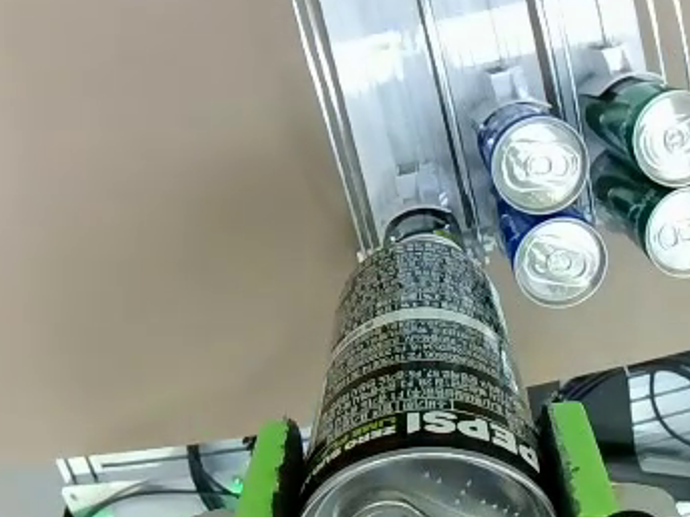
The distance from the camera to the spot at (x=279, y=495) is 12.7 cm.
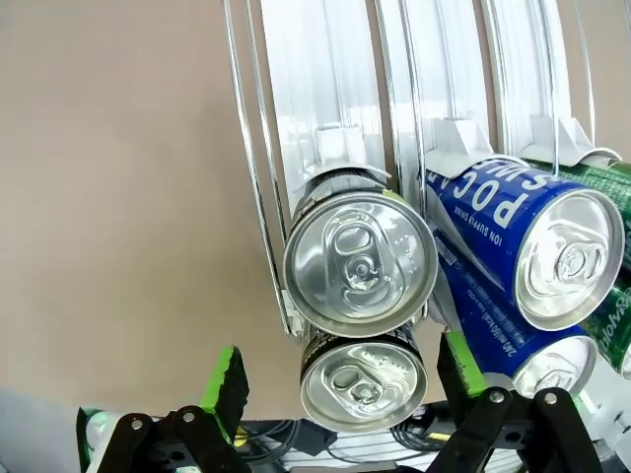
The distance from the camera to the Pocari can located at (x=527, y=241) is 9.7 cm.
